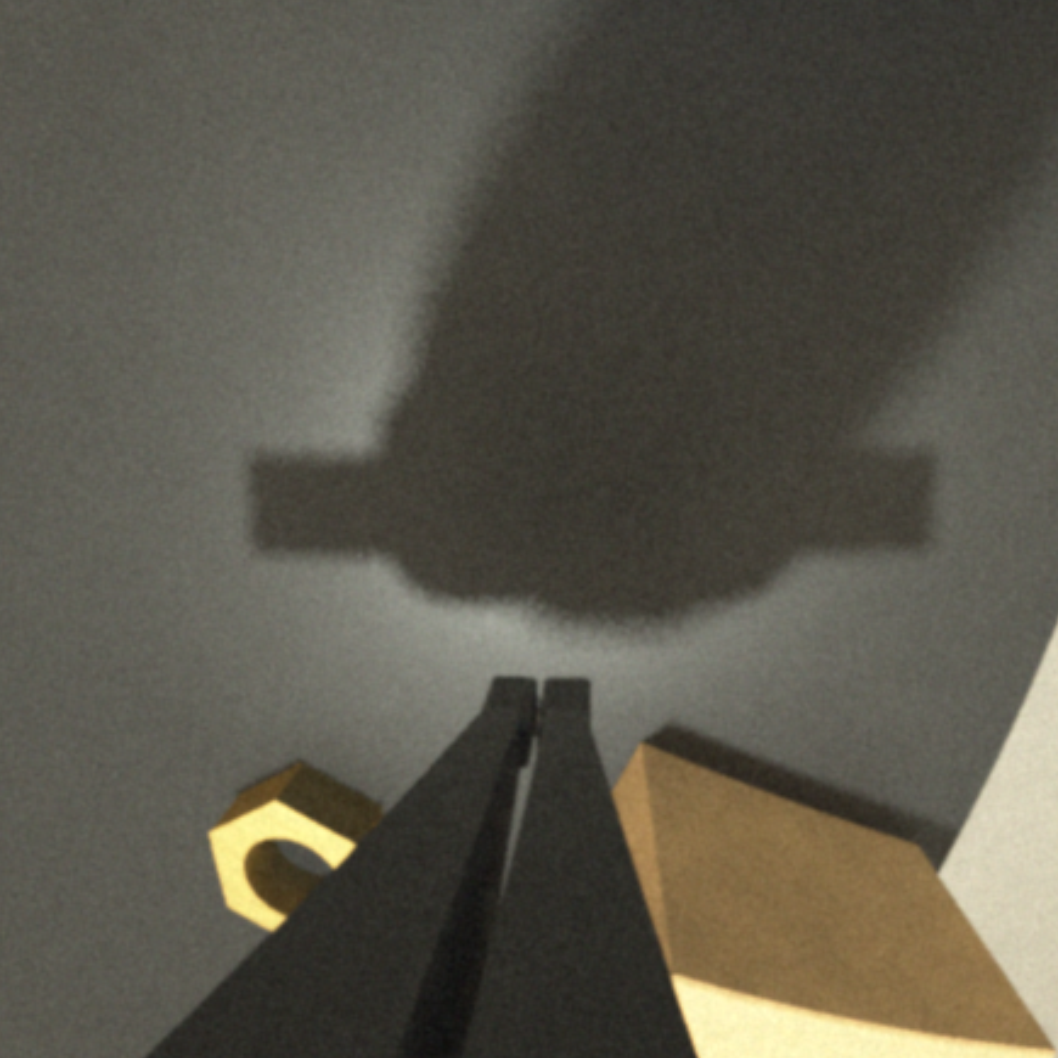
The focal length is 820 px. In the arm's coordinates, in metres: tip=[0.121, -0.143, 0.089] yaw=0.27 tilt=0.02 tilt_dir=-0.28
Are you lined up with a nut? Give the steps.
Nut: at (288, 813)
Spot straight below the gripper: (555, 602)
Gap right in the picture ≈ -0.061 m
Gap up in the picture ≈ -0.047 m
Picture right, in the arm's axes = (cos(yaw), sin(yaw)) = (cos(0.27), sin(0.27)) = (0.964, 0.267)
Picture up, in the arm's axes = (-sin(yaw), cos(yaw)) = (-0.267, 0.964)
Move = gap right × picture right + gap up × picture up = -0.061 × (0.964, 0.267) + (-0.047) × (-0.267, 0.964) = (-0.046, -0.062) m
Goal = tip + move = (0.121, -0.143) + (-0.046, -0.062) = (0.075, -0.205) m
Length of the move = √((-0.046)² + (-0.062)²) = 0.077 m
Lined up (within 0.02 m)? 0.077 ≥ 0.02, so no
